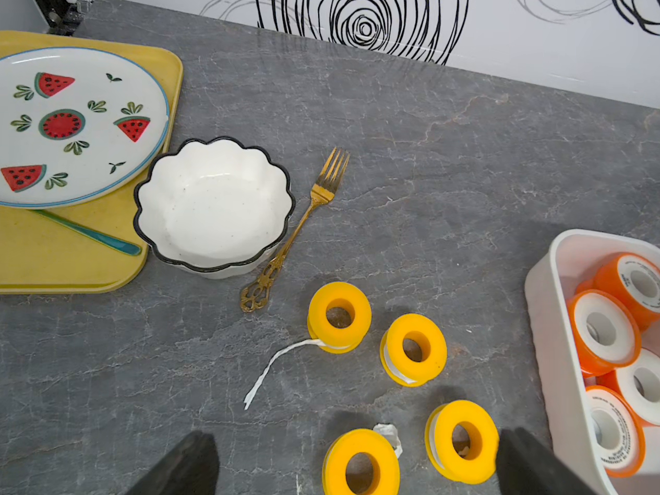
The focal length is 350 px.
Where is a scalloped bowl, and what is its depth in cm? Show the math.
Position in the image: (213, 206)
Edge pixels: (191, 271), (235, 139)
Size in the image = √((235 − 191)² + (271 − 139)²) = 139 px
Physical size ≈ 13.3 cm
Distance = focal length × physical size / size in the image = 350 × 13.3 / 139 = 33.5 cm
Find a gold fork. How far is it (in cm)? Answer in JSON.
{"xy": [324, 194], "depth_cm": 40.4}
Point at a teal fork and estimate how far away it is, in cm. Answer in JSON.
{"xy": [91, 232], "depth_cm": 32.9}
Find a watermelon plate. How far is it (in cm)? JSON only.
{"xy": [47, 125], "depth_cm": 36.7}
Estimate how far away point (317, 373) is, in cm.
31.6
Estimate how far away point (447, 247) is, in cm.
40.7
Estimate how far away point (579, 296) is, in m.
0.342
